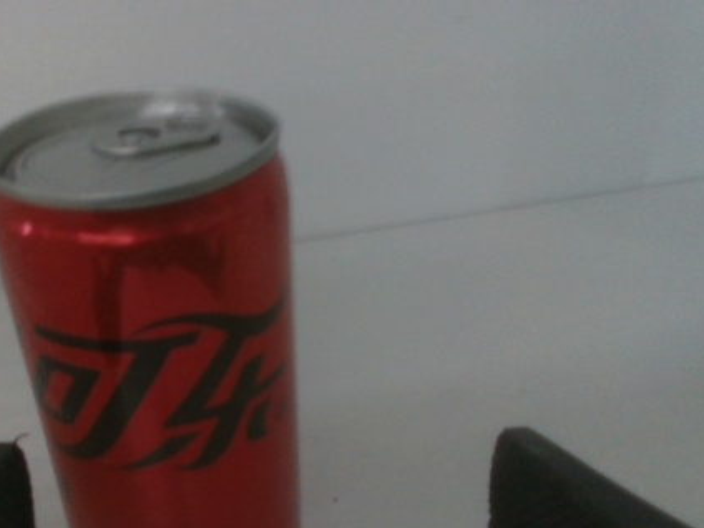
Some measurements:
Which side of the fingers is the red cola can at 143,349 on, and how far over? I need it in m. Number only. Use signs: + is left. +0.020
In gripper-forward terms, how far away is the red cola can at 143,349 from the tips? I need it in m. Number only. 0.017
How much higher or lower than the tool line is the red cola can at 143,349, as seen by the wrist camera? I need it in m. Number only. Positive means up. +0.016
